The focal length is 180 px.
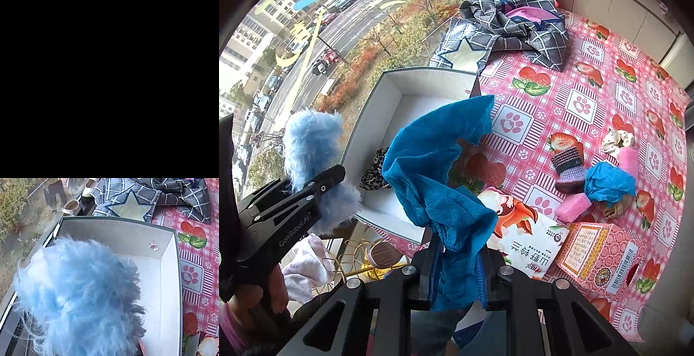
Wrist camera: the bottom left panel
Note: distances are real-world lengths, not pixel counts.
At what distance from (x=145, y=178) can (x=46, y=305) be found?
460mm

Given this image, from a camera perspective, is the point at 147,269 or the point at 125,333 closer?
the point at 125,333

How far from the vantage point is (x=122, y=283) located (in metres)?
0.09

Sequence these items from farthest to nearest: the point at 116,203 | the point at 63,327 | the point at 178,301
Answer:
the point at 116,203
the point at 178,301
the point at 63,327

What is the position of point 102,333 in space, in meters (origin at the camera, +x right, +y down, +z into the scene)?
(-0.003, 0.028, 0.072)

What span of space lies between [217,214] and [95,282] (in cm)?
56.6

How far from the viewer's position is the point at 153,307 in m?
0.32

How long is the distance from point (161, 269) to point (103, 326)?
30.9cm

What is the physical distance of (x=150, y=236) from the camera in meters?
0.33

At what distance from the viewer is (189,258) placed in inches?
15.14

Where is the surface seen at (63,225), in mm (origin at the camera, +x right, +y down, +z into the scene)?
(-80, -76, 304)

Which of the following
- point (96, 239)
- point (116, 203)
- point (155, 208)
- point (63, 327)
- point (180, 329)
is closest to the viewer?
point (63, 327)

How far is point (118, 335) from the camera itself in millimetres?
72

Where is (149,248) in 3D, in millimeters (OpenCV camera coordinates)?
(81, -38, 354)

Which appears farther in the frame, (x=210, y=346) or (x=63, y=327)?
(x=210, y=346)

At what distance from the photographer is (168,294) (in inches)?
11.41

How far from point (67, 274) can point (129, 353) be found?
0.04 meters

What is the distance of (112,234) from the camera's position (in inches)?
13.22

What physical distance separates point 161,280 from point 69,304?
30.1 cm

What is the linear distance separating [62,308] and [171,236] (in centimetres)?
28.0

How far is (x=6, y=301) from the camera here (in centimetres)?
68.9

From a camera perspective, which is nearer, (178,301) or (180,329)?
(180,329)

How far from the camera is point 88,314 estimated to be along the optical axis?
73 mm
